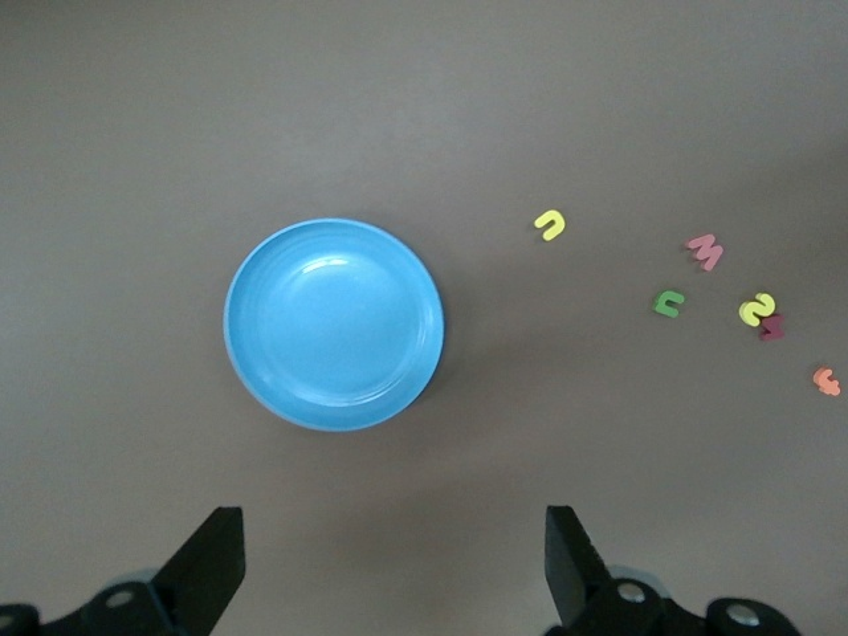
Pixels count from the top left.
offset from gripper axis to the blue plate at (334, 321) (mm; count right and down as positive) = [-78, -37]
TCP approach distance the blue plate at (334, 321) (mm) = 321
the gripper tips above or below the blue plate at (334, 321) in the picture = below
